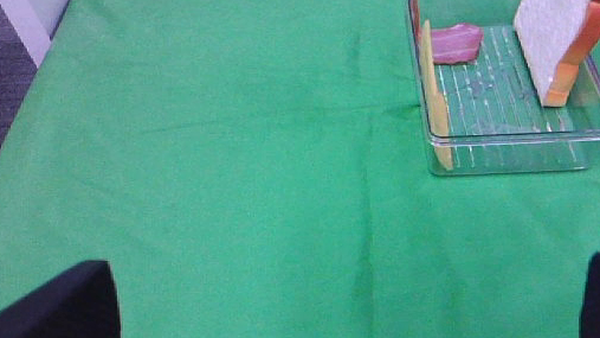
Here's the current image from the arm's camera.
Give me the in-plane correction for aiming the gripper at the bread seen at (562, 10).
167 millimeters to the right / 9 millimeters up
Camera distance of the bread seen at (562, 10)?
~446 millimeters
